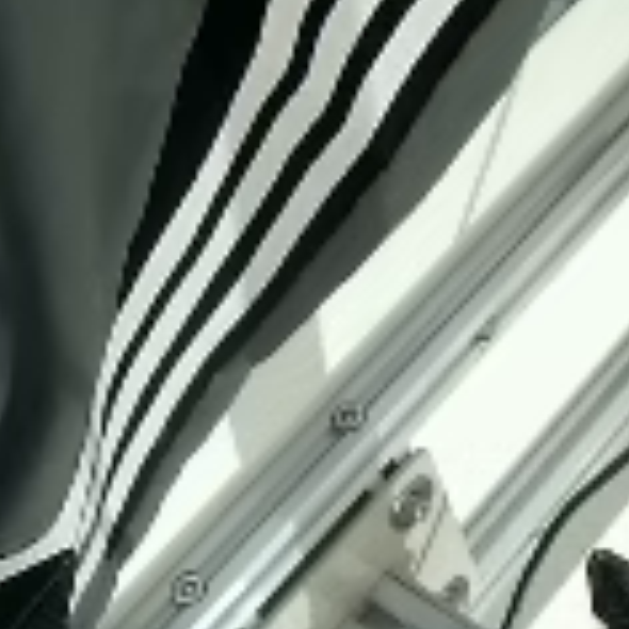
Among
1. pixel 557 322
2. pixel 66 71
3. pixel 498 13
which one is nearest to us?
pixel 66 71

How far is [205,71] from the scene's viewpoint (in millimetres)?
261

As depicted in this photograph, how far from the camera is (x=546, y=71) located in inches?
15.99

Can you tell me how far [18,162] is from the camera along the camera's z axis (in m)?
0.227

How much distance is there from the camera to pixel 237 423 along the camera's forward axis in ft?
1.180

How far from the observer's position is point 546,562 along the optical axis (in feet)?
1.857

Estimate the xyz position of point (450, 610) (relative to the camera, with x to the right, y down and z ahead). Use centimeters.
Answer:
(4.4, 9.5, 40.6)

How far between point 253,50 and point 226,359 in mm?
85

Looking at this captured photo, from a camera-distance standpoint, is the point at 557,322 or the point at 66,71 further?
the point at 557,322

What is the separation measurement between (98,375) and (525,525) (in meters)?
0.304

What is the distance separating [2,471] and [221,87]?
9.1 cm

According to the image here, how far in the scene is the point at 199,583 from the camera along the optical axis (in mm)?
363

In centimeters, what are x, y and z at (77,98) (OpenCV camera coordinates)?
(-4.3, -3.9, 23.1)

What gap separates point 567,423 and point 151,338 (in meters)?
0.283

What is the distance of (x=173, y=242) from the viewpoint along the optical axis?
0.275 meters

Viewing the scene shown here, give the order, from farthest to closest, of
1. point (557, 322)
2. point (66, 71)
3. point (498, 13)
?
1. point (557, 322)
2. point (498, 13)
3. point (66, 71)

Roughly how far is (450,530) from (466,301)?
8.3cm

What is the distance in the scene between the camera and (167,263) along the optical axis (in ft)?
0.911

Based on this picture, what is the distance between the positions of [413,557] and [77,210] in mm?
224

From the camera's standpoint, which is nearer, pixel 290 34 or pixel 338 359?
pixel 290 34

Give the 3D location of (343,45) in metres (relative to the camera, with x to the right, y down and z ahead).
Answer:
(0.006, -0.060, 0.288)

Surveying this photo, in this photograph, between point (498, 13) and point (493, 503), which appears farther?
point (493, 503)

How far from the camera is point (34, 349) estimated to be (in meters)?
0.246
